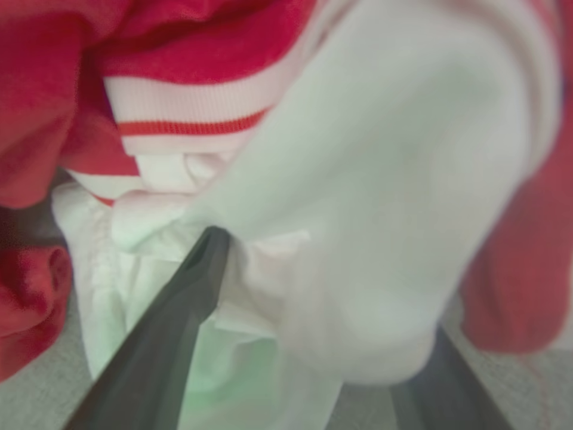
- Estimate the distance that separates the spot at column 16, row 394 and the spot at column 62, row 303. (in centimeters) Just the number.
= 5.5
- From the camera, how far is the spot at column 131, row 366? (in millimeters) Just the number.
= 57
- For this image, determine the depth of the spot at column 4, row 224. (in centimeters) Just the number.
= 11.6
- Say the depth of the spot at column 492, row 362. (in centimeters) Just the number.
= 10.2
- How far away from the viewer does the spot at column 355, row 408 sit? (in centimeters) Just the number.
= 10.7
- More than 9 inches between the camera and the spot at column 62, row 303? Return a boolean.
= False
